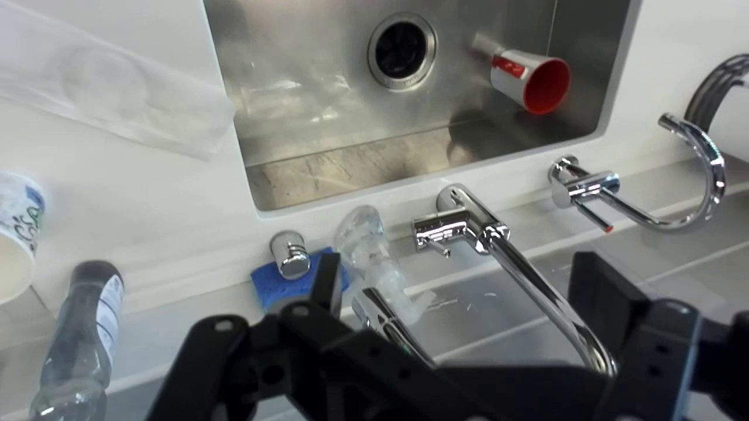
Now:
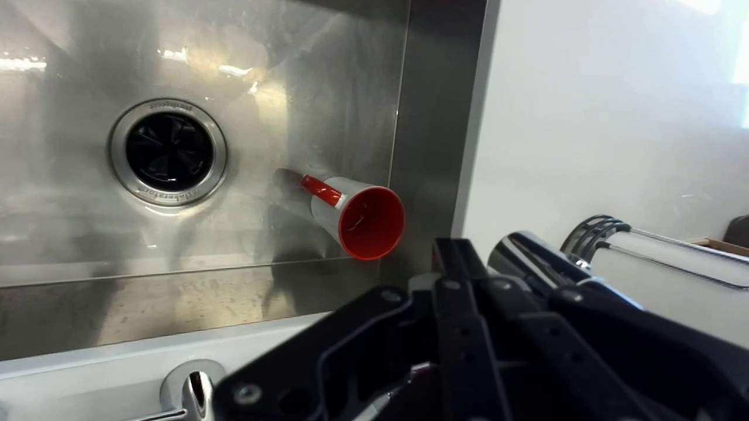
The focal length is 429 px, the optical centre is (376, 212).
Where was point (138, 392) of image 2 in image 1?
[426, 202]
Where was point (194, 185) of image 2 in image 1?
[414, 72]
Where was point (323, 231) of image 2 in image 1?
[498, 94]
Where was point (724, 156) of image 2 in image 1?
out of view
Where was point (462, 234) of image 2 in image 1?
[617, 89]
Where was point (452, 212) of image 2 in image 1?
[609, 72]
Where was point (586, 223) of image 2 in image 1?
[726, 64]
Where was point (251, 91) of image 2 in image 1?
out of view
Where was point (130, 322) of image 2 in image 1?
[406, 166]
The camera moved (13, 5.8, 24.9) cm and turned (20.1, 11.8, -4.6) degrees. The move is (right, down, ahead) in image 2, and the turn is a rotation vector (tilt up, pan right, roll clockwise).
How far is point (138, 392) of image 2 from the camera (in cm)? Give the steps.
In image 1: (426, 202)
Lens distortion: small
Without the rotation = (426, 202) rotated by (-20.1, -11.8, 4.6) degrees = (331, 359)
Shift in x = 331 - 138 = 193 px
Pixels from centre = 331 - 376 = -45 px
Depth = (focal length * move right - pixels from centre * move ahead) / shift = (429 * 13 - (-45) * 24.9) / 193 = (5577 - (-1120.5)) / 193 = 6697.5 / 193 = 34.7 cm
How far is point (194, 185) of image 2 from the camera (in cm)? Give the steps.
In image 1: (414, 72)
Lens distortion: small
Without the rotation = (414, 72) rotated by (-20.1, -11.8, 4.6) degrees = (329, 227)
Shift in x = 329 - 194 = 135 px
Pixels from centre = 329 - 376 = -47 px
Depth = (focal length * move right - pixels from centre * move ahead) / shift = (429 * 13 - (-47) * 24.9) / 135 = (5577 - (-1170.3)) / 135 = 6747.3 / 135 = 50.0 cm
